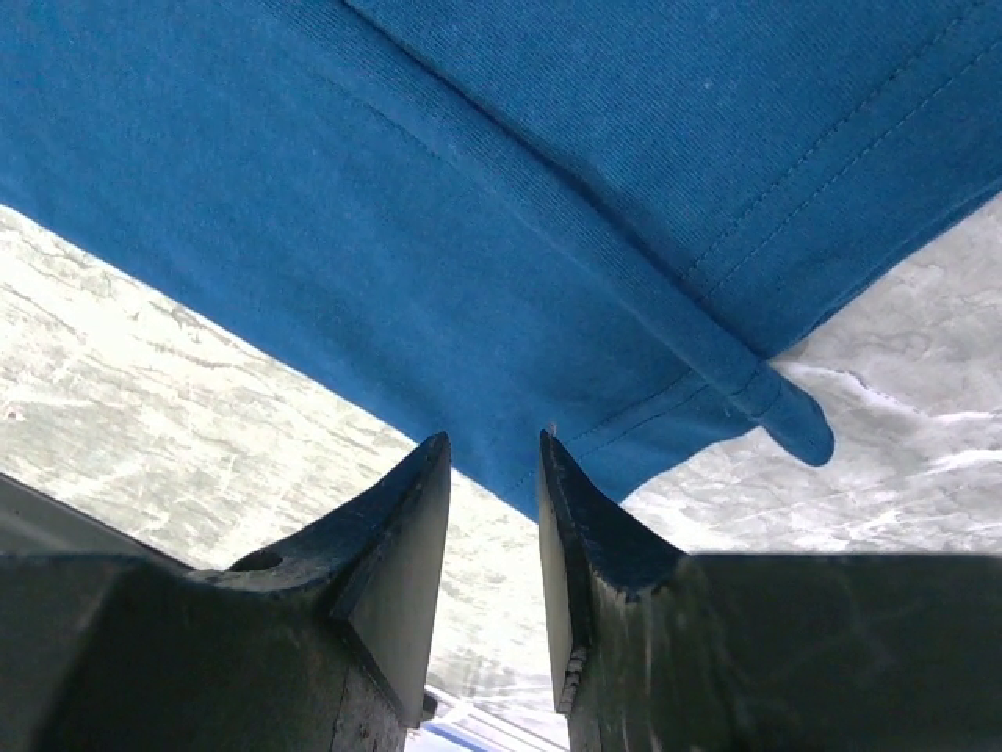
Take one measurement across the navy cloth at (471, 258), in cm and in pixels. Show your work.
Actual span: about 20.1 cm
Endpoints: (102, 258), (902, 258)
Span in the image = 902 - 102 = 800 px
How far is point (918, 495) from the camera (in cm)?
16.6
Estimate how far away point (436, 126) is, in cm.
12.2
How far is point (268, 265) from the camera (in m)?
0.16
